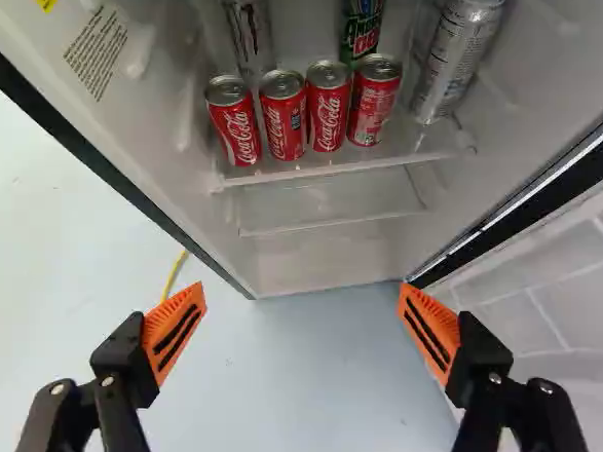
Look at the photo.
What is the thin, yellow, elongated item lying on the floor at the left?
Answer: Apparently a cable or cord
Say the depth of the green drink container seen at (362, 24). (in inches) Round it.
Answer: I'd estimate 15 inches.
Say how far the tall cylindrical metal can seen at (456, 57) is from the spot at (112, 134). (in inches) Round it.
Answer: My estimate is 15 inches.
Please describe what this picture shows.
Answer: The picture shows an open refrigerator holding several drink cans on a shelf, with two orange gripper fingers in the foreground.
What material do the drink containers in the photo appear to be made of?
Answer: They appear to be made of metal.
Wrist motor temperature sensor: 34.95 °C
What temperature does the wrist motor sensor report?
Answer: 34.95 °C
